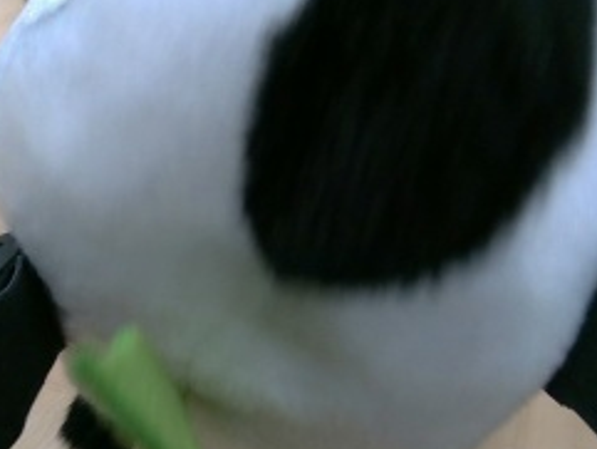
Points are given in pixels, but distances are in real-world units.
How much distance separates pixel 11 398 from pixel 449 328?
2.55 inches

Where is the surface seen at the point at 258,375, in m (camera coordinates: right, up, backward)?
(-0.007, -0.024, -0.085)

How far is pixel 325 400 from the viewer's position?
0.09 m

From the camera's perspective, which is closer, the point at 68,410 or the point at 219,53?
the point at 219,53

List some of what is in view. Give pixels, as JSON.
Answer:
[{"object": "small green felt leaf", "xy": [139, 413]}]

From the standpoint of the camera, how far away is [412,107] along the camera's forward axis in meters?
0.07

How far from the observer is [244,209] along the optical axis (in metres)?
0.07

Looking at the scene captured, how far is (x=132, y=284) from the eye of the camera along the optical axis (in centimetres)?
8.3

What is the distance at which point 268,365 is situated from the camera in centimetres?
8.4

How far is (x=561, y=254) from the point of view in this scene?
76 mm

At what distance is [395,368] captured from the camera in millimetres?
81

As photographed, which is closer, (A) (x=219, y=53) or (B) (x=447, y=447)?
(A) (x=219, y=53)

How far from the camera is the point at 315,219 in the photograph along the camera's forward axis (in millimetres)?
74

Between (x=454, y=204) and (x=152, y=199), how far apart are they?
4.1cm

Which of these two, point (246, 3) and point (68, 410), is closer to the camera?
point (246, 3)

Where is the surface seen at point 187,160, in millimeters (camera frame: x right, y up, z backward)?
(-15, 9, -73)

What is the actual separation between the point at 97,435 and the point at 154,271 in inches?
3.97
